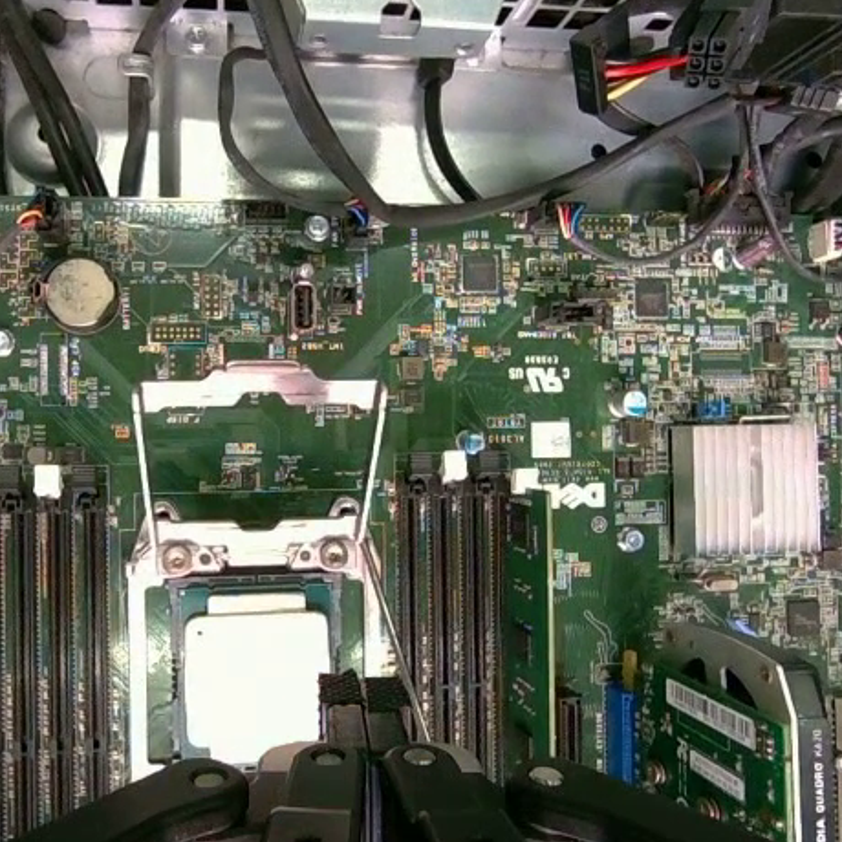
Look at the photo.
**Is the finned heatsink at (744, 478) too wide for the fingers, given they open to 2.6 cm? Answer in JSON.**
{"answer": true}

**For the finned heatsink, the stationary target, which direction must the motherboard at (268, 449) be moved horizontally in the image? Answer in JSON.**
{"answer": "right"}

